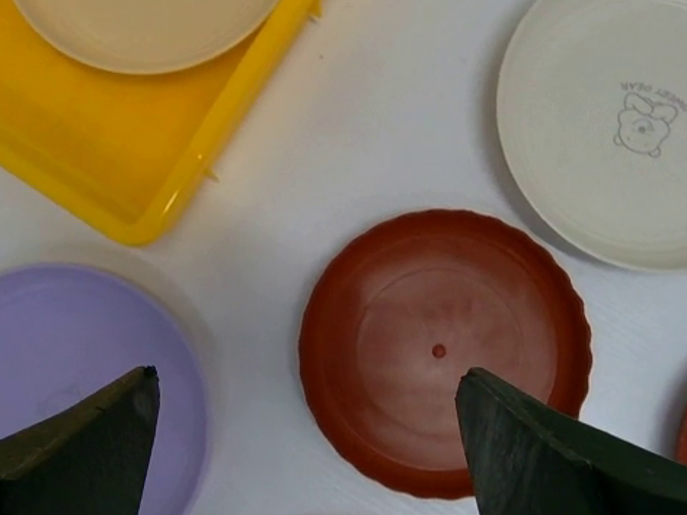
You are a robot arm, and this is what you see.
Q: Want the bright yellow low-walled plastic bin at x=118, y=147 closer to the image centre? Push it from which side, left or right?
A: left
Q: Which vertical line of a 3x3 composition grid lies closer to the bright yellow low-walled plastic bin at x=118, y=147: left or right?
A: left
